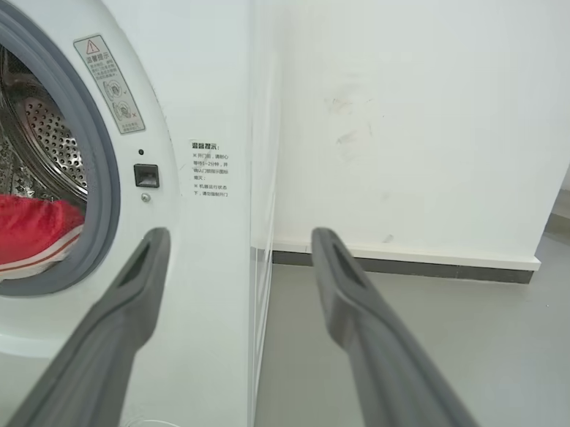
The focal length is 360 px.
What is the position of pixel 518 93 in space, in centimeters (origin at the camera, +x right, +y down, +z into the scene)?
(50.3, -26.1, 84.8)

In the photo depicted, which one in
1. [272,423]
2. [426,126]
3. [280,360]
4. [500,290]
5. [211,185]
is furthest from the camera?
[500,290]

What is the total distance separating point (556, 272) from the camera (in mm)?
1105

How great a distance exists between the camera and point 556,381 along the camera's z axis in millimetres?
760

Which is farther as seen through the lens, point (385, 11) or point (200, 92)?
point (385, 11)

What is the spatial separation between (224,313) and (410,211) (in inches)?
28.34

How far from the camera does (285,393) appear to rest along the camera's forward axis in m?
0.679

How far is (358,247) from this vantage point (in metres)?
1.017

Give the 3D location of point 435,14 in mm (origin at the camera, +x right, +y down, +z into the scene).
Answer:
(307, -412, 786)

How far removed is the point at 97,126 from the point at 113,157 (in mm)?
31

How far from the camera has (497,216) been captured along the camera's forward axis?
3.173 ft

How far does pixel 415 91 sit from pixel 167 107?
71.7 centimetres

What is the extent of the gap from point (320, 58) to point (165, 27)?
2.094ft

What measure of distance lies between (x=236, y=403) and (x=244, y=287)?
0.600 ft

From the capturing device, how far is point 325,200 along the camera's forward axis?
0.971m

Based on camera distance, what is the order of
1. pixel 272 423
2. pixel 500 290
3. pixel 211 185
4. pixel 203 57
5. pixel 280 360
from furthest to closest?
pixel 500 290 → pixel 280 360 → pixel 272 423 → pixel 211 185 → pixel 203 57

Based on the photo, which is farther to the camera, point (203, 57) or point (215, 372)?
point (215, 372)

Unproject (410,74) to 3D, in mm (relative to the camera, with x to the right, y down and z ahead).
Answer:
(271, -306, 838)

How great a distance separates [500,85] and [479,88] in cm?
4.1

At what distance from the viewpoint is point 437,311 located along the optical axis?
0.921m

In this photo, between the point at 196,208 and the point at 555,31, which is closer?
the point at 196,208

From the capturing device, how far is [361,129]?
0.891 m

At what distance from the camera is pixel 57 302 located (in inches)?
15.83
